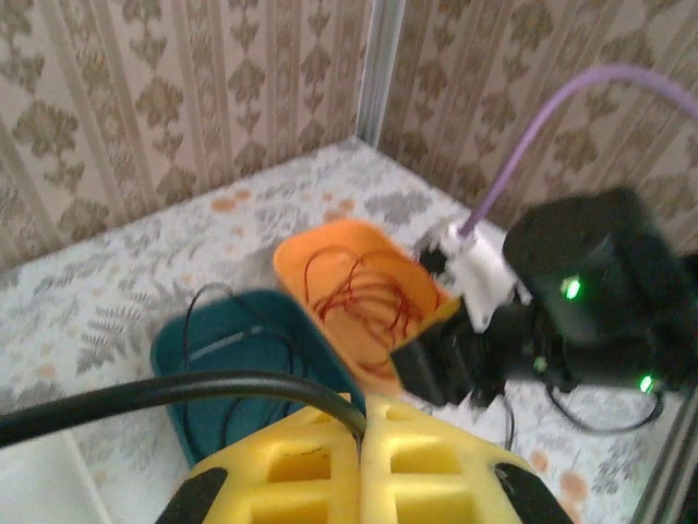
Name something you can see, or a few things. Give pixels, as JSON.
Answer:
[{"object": "black cable", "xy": [165, 396]}]

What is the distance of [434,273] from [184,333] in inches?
11.49

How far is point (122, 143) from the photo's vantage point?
1.873 feet

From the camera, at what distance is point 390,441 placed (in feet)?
0.234

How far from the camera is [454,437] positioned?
0.234 feet

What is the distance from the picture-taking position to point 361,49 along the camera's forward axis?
0.787 meters

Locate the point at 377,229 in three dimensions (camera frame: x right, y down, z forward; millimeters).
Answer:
(34, -45, 579)

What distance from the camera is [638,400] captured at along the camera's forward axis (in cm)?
52.8

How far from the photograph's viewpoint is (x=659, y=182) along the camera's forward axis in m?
0.581

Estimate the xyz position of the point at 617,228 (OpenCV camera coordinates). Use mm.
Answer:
(121, -16, 193)

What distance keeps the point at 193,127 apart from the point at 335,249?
28.4 centimetres

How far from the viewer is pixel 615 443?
1.588ft

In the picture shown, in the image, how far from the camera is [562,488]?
44.0 centimetres

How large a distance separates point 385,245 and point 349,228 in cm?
5.7

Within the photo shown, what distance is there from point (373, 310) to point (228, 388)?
51.2cm

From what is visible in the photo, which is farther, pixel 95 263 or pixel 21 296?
pixel 95 263

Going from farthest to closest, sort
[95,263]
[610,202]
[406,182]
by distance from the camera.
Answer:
[406,182] → [95,263] → [610,202]

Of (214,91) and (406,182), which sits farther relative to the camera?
(406,182)
